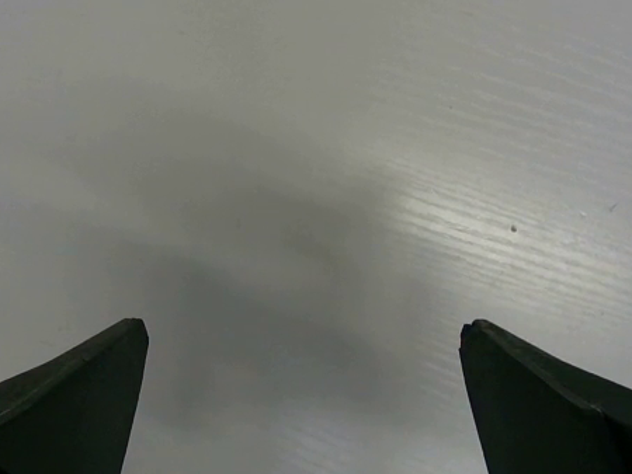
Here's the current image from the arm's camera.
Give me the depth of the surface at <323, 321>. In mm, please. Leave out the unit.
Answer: 242
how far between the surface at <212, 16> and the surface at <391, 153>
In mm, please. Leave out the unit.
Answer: 98
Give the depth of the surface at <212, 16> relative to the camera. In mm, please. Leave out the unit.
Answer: 240
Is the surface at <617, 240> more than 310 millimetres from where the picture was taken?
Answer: no
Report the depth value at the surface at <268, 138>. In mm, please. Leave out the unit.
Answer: 240
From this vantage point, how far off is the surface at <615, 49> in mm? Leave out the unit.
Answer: 227
